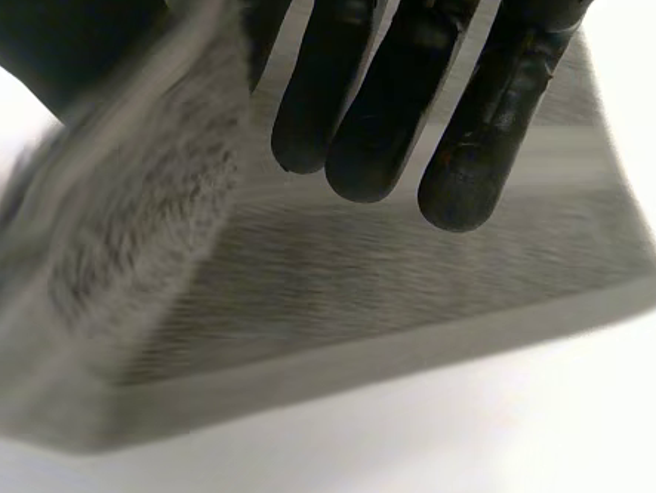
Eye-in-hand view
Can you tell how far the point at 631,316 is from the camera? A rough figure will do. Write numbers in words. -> Thirty-one centimetres
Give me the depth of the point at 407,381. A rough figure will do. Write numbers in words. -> Twenty-five centimetres
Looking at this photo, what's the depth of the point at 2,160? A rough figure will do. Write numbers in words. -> Twenty centimetres
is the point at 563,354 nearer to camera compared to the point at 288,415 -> No
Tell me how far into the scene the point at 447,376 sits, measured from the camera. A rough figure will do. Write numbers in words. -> Twenty-six centimetres
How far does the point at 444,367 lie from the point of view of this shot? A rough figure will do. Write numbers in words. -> Twenty-five centimetres
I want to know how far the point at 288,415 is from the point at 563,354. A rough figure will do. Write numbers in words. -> Fourteen centimetres
